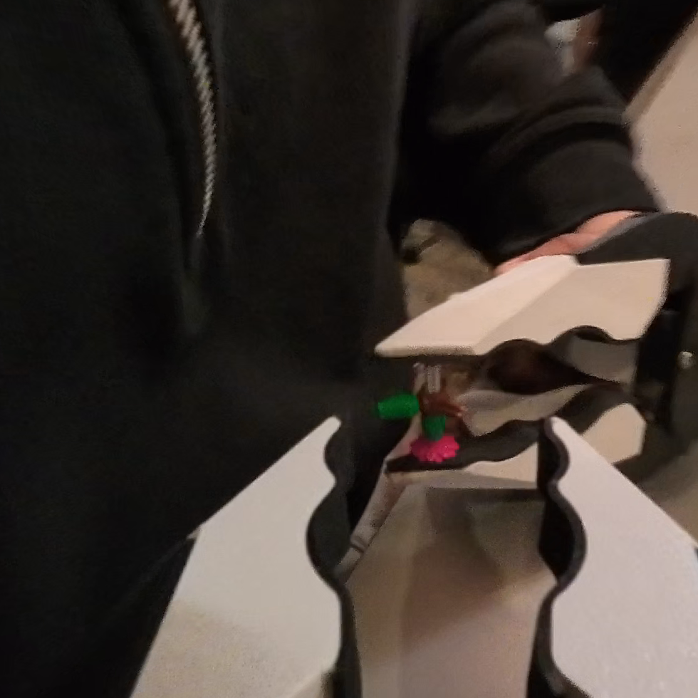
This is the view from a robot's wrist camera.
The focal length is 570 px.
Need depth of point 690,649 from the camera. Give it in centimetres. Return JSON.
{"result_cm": 6.1}
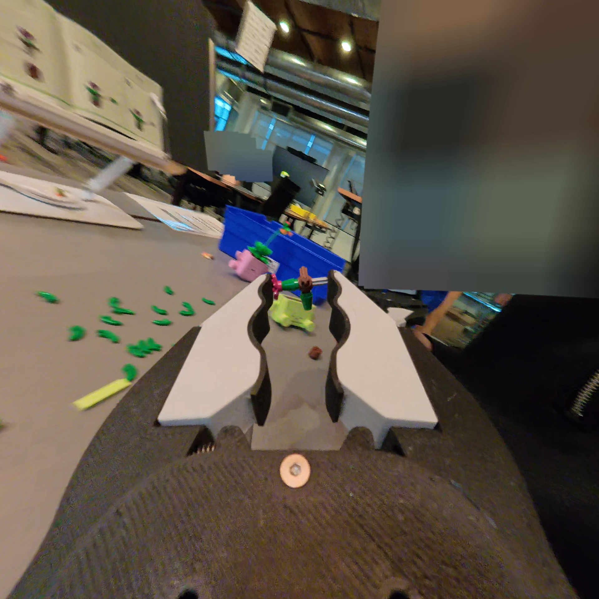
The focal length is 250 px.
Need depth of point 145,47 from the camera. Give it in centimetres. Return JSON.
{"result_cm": 38.7}
